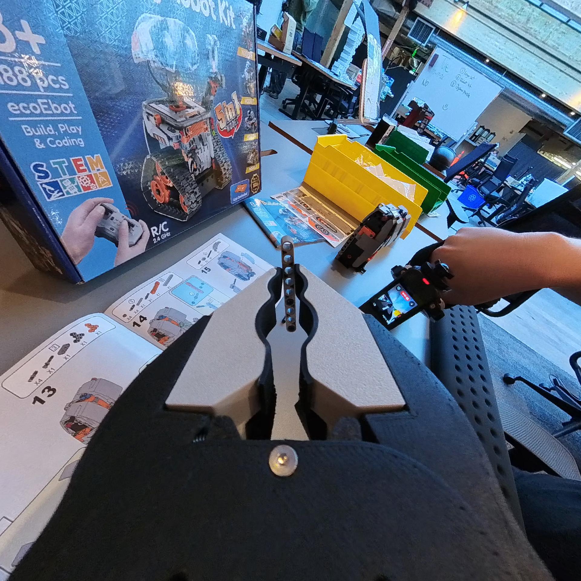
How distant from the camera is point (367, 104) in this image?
115.2cm

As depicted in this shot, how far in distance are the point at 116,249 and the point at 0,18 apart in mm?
142

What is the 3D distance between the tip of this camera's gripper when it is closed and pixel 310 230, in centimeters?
32.9

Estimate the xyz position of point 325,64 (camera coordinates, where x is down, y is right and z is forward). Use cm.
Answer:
(-456.9, 70.0, 492.4)

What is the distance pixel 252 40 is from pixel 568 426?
2300mm

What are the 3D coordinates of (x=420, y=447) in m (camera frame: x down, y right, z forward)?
(0.036, 0.030, 0.056)

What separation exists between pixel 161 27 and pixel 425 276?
0.333 meters

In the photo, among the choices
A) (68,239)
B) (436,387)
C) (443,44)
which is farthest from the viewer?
(443,44)

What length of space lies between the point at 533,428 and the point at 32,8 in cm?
88.7

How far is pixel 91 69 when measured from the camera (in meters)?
0.171

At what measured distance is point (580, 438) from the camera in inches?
61.33

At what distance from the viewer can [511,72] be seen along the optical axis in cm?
453.0

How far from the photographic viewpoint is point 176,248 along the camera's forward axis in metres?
0.300

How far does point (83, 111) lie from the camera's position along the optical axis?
0.173 metres

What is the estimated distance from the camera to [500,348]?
194.4 cm

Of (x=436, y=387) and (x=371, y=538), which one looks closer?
(x=371, y=538)

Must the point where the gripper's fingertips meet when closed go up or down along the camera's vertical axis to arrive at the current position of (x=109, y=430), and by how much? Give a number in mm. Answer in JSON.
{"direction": "down", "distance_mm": 49}

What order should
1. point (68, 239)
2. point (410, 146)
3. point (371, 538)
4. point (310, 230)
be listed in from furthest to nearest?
point (410, 146)
point (310, 230)
point (68, 239)
point (371, 538)

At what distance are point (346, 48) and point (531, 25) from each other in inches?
121.79

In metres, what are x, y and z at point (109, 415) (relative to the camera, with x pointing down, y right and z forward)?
(0.032, -0.046, 0.062)

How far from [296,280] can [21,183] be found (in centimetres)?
18.7

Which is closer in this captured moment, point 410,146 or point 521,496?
point 521,496

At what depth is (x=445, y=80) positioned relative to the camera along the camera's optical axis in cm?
277.4

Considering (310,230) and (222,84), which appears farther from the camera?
(310,230)

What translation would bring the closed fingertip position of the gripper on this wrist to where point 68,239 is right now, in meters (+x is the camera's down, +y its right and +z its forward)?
(-0.024, -0.169, 0.033)

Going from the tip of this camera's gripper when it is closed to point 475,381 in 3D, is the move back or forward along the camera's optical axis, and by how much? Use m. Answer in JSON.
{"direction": "forward", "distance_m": 0.190}

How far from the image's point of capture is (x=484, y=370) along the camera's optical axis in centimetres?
37.4
